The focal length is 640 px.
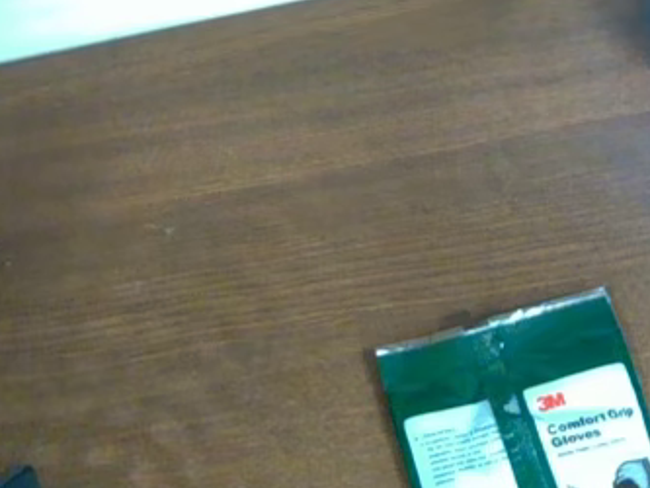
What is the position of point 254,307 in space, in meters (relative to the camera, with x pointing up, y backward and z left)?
(-0.041, -0.407, 0.044)

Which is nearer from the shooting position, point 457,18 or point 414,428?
point 414,428

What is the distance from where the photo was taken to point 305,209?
0.427m

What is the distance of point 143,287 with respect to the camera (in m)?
0.424

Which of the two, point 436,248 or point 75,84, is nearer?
point 436,248

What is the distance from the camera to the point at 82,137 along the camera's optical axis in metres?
0.475

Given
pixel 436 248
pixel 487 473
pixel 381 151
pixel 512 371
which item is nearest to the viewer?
pixel 487 473

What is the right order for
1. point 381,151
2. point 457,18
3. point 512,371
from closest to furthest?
1. point 512,371
2. point 381,151
3. point 457,18

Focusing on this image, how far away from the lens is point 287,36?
0.482m

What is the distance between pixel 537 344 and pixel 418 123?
0.171 metres

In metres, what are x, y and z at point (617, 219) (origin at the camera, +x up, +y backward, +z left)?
(0.015, -0.392, -0.186)

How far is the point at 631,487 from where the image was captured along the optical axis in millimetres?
319

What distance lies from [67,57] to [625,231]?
42.6cm

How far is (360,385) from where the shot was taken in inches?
14.87

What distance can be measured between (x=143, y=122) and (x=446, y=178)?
0.223 m

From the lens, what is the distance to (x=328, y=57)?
0.470 m

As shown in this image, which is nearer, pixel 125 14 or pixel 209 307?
pixel 209 307

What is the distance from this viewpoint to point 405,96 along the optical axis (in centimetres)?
44.8

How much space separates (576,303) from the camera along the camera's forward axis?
37.1 centimetres

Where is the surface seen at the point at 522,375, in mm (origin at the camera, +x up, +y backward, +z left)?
(-76, -355, -113)

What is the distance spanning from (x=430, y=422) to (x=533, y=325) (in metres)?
0.085

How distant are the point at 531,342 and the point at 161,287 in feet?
0.779
